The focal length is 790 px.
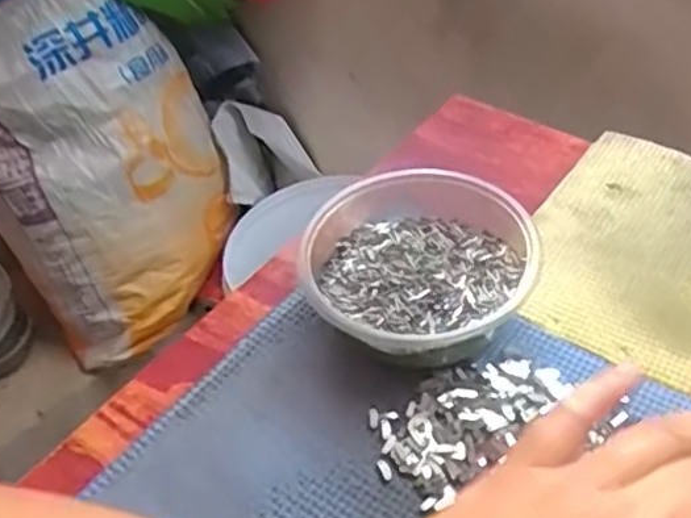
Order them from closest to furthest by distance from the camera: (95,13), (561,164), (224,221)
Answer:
(561,164)
(95,13)
(224,221)

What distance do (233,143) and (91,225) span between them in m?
0.269

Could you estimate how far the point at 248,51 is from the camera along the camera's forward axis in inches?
46.10

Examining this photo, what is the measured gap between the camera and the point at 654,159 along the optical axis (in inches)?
18.73

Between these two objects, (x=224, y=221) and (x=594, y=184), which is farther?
(x=224, y=221)

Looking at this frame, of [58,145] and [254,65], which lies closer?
[58,145]

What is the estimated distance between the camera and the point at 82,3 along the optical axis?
949 mm

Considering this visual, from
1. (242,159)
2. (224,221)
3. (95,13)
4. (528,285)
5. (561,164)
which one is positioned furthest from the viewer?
(242,159)

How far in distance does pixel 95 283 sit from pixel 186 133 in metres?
0.225

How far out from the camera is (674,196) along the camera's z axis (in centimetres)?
44.9

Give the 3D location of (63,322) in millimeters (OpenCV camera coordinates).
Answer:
(-357, 82, 1042)

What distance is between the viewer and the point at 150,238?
0.978 metres

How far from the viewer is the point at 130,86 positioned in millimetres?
957

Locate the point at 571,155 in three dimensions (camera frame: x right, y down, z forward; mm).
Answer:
(148, -68, 505)

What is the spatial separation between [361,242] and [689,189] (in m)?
0.203

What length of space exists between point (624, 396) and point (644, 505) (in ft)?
0.170

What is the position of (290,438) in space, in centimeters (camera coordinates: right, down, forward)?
(-2.5, 8.2, 36.2)

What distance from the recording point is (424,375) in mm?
368

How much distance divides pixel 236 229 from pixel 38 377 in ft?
1.081

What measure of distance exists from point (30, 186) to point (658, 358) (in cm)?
79.0

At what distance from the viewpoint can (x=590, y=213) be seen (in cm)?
44.4

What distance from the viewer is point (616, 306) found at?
15.49 inches

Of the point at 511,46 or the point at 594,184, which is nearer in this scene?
the point at 594,184
